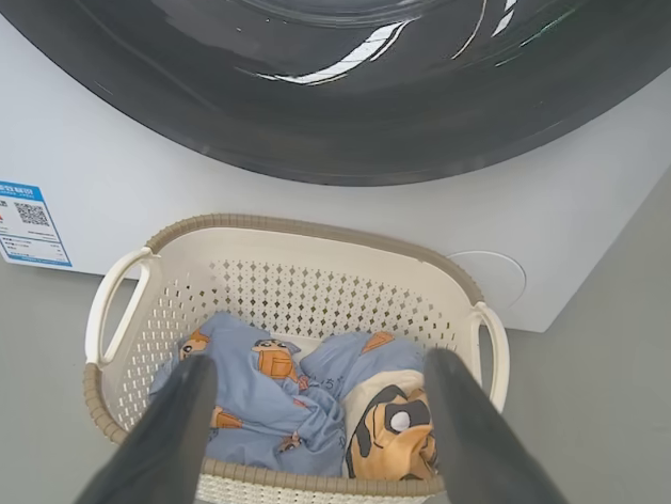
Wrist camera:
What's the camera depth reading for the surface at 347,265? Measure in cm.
47.1 cm.
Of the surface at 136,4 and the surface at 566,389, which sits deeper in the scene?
The surface at 566,389.
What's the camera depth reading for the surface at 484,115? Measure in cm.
32.9 cm.
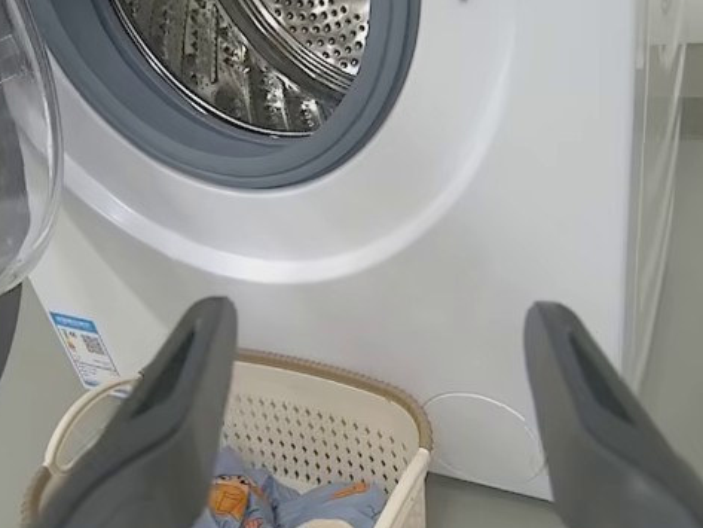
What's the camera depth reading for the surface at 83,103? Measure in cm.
58.1 cm.
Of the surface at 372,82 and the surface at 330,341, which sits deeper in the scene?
The surface at 330,341.
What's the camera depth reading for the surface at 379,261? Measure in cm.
52.5 cm.
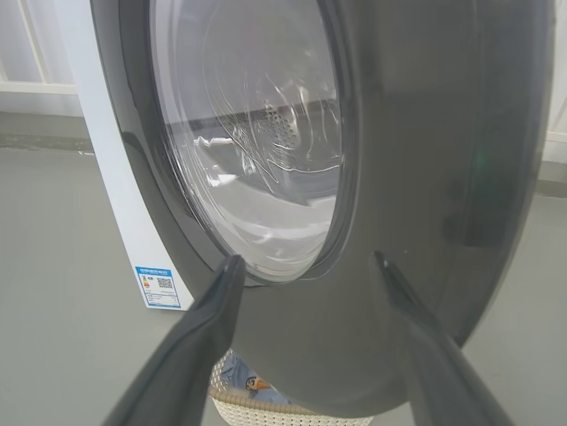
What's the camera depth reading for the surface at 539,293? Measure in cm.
70.8 cm.
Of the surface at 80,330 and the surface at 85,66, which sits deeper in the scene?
The surface at 80,330.
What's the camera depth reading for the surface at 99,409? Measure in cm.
50.1 cm.
